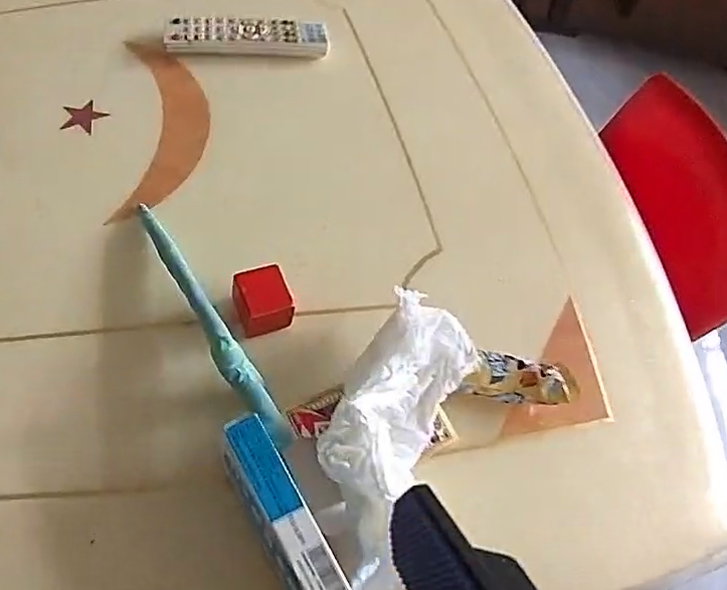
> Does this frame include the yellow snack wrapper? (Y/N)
Y
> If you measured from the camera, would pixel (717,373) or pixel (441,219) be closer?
I'd say pixel (441,219).
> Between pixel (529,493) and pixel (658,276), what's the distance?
roughly 23.5 cm
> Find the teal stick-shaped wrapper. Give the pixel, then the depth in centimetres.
(202,314), 33.8 cm
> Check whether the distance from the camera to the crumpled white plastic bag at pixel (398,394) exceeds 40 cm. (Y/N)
N
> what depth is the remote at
Somewhere near 48.4 cm.
